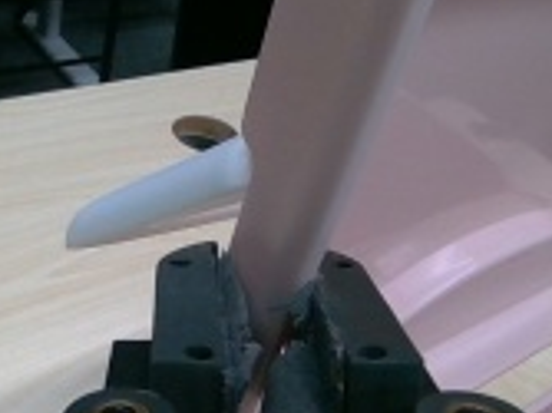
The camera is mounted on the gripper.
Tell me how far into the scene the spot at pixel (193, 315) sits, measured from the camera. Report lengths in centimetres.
8.6 centimeters.

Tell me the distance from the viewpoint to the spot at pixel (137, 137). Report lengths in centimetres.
49.5 centimeters.

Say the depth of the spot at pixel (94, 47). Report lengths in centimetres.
183.9 centimeters.

